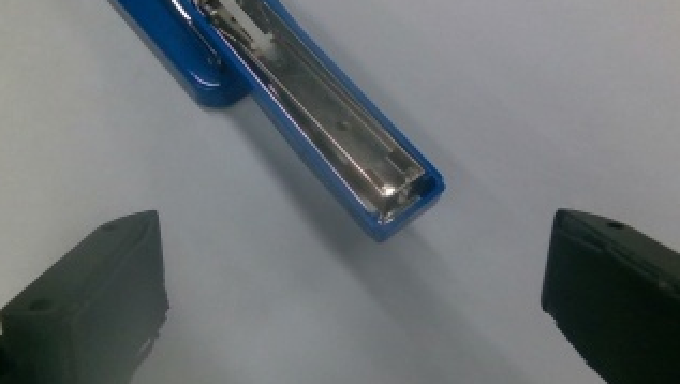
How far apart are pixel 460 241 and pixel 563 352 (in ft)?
0.143

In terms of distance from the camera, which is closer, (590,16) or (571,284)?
(571,284)

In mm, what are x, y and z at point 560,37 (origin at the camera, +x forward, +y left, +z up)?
(185, -84, 59)

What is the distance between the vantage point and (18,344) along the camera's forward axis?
0.060 metres

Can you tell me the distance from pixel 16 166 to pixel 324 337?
129 millimetres

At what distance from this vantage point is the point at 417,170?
0.121 meters

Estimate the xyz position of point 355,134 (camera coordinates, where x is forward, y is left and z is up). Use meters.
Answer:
(0.129, -0.004, 0.016)

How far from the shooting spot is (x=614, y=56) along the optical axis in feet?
0.595

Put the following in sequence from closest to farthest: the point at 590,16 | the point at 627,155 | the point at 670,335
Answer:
the point at 670,335
the point at 627,155
the point at 590,16

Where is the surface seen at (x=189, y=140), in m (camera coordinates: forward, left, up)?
(0.168, 0.055, 0.019)

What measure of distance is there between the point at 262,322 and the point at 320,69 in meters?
0.079

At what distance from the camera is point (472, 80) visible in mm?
178

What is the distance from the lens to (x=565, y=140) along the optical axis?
168 millimetres

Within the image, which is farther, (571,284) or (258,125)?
(258,125)

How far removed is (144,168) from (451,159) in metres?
0.109

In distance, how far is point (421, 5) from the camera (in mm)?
192

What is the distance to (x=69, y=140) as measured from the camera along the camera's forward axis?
0.551 feet

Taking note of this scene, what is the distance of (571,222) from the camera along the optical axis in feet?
0.296

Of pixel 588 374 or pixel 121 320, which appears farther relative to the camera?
pixel 588 374

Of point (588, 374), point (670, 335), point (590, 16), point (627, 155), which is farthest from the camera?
point (590, 16)

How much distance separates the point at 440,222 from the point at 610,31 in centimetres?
10.5

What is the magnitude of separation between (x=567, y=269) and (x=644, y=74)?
12.5 cm

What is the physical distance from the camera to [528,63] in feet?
0.593
